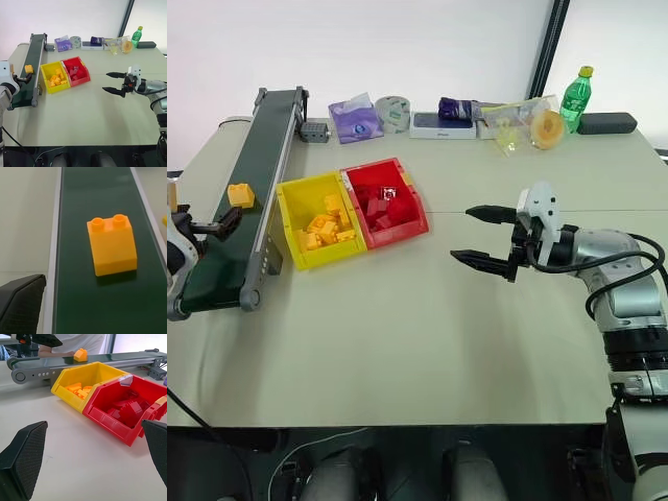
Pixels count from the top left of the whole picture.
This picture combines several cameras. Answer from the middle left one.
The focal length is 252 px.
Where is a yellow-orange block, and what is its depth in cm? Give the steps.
Position in the image: (112, 244)
Edges: (108, 218), (117, 273)
Apparent size = sqrt((117 - 108)^2 + (273 - 218)^2) = 56 px
True size ≈ 4.0 cm
Distance from the camera = focal length * true size / apparent size = 252 * 4.0 / 56 = 18.0 cm
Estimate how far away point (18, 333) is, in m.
0.074
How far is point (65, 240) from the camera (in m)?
0.208
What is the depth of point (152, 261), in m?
0.186
